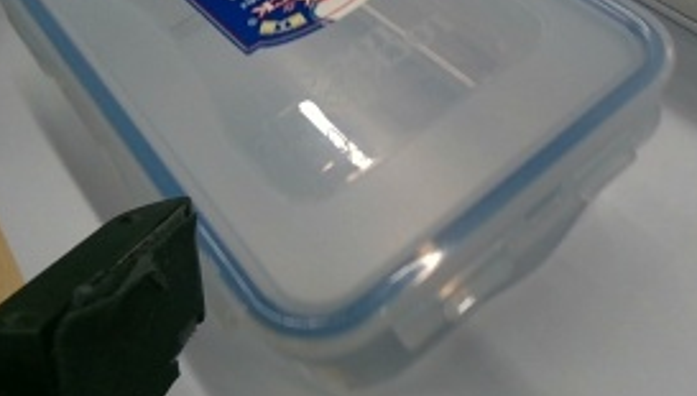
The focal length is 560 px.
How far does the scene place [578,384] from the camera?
153mm

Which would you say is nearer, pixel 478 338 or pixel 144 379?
pixel 144 379

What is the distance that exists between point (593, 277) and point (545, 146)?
0.217 feet

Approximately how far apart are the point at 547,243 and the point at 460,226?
0.074 meters

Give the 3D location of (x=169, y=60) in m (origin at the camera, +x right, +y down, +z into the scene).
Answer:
(-0.047, -0.037, 0.153)

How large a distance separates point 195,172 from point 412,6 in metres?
0.073

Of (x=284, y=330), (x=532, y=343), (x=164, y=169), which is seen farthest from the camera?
(x=532, y=343)

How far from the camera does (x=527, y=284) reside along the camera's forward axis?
0.171 meters

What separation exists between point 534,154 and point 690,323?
0.083 meters

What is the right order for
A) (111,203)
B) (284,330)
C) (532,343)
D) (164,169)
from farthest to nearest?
(111,203) → (532,343) → (164,169) → (284,330)

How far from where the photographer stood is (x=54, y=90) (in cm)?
25.0

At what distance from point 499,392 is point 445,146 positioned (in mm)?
76

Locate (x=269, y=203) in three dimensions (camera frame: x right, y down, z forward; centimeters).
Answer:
(-1.7, 0.1, 12.7)

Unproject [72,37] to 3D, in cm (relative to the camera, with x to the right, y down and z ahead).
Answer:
(-7.8, -4.6, 16.5)

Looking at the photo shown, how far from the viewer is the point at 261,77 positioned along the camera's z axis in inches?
5.70

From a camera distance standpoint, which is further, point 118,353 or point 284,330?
point 284,330

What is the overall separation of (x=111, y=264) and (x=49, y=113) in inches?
7.90

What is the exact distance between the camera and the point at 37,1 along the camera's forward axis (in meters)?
0.176

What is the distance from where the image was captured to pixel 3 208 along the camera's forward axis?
0.720 ft

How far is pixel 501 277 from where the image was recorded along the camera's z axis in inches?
6.62

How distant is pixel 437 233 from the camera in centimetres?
11.6

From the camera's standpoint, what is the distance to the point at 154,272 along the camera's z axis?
7.6 centimetres
